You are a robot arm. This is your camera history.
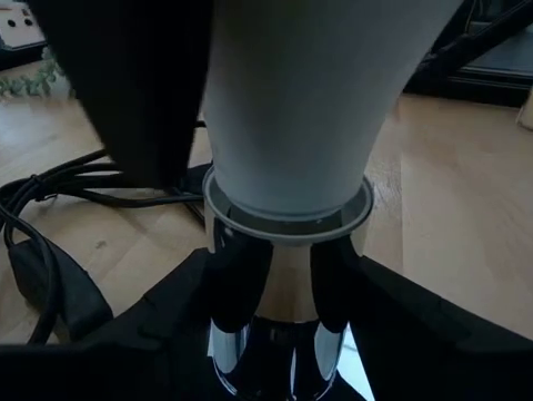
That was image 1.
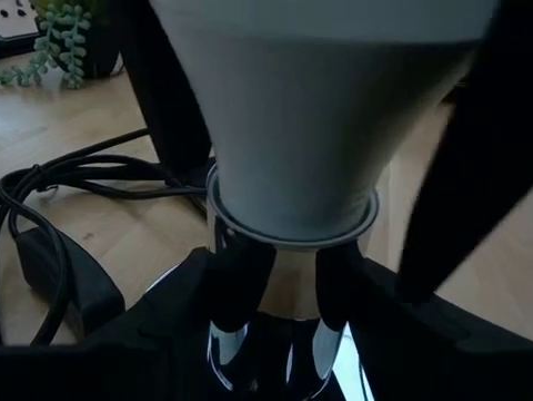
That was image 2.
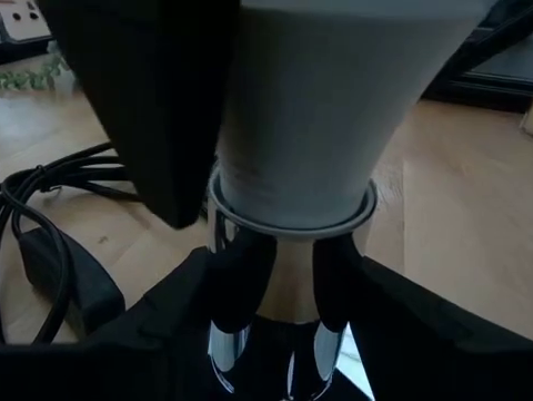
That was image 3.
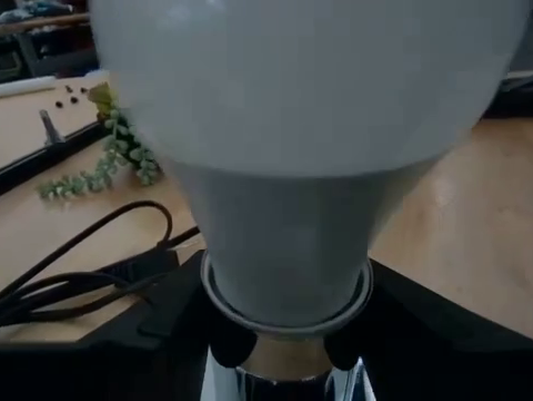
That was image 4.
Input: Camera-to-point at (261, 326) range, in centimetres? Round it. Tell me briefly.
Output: Roughly 7 cm.
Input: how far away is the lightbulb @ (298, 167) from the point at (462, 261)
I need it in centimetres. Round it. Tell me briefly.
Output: 18 cm
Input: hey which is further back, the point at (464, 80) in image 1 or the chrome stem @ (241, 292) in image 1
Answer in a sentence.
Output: The more distant is the point at (464, 80) in image 1.
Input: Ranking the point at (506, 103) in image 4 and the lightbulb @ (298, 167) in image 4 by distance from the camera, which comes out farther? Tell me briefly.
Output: The point at (506, 103) in image 4, I'd say.
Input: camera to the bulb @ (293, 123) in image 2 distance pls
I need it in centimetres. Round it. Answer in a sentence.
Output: The bulb @ (293, 123) in image 2 sits about 5 cm away.
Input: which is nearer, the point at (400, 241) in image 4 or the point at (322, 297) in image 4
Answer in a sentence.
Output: I'd say the point at (322, 297) in image 4.
